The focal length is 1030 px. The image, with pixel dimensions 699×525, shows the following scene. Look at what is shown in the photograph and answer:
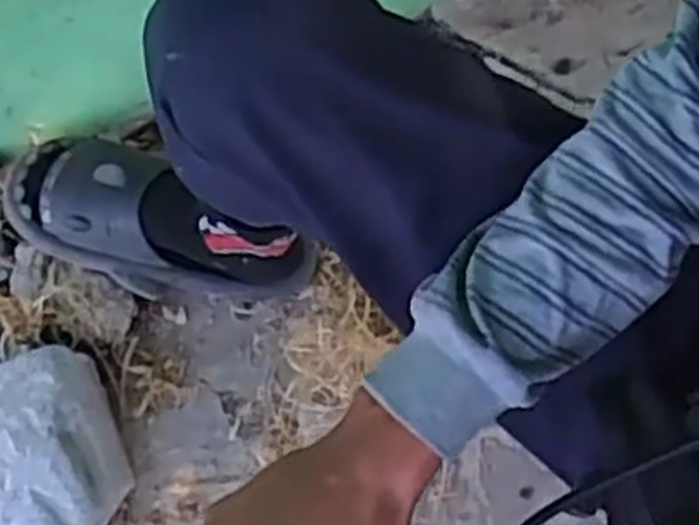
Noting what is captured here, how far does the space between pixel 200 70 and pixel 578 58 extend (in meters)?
0.622

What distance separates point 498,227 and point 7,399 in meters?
0.610

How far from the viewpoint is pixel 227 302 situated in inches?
40.34

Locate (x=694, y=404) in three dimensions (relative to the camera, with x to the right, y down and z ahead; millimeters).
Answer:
(147, 60, 435)

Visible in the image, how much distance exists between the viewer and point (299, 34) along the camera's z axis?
19.07 inches

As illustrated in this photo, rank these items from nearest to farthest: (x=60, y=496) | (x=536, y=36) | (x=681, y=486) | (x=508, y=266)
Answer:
1. (x=681, y=486)
2. (x=508, y=266)
3. (x=60, y=496)
4. (x=536, y=36)

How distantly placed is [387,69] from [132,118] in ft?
2.061

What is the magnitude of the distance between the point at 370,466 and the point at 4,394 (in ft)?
1.927

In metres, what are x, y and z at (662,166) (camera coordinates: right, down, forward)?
(0.143, -0.044, 0.461)

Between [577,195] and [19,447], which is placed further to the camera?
[19,447]

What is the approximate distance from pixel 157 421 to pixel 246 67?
59.6 cm

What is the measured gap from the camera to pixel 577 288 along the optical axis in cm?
46.9

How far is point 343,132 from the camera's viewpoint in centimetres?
50.1

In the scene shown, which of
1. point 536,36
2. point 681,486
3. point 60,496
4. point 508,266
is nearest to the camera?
point 681,486

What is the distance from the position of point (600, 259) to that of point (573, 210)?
26 millimetres

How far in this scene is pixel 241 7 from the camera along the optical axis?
0.481 m

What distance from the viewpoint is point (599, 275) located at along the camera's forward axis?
47.2 cm

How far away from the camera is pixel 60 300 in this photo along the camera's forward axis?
999 mm

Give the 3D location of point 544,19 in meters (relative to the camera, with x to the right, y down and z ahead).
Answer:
(0.204, -0.254, 1.049)

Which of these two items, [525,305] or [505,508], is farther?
[505,508]

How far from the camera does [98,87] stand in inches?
39.85

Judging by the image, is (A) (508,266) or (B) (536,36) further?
(B) (536,36)

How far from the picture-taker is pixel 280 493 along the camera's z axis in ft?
1.532
